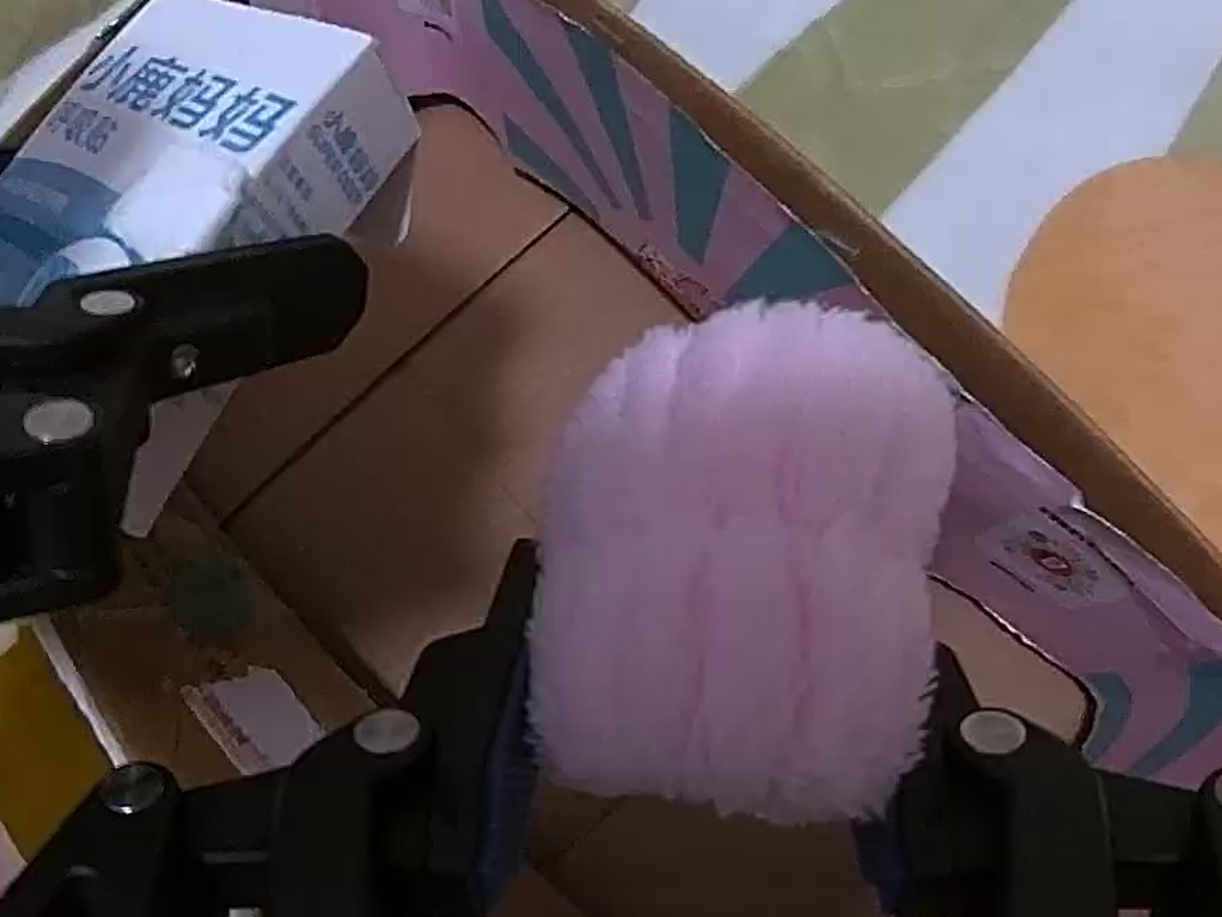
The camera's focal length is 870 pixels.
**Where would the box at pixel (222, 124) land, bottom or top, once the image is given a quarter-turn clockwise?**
top

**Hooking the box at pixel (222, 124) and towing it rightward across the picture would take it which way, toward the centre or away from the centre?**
toward the centre

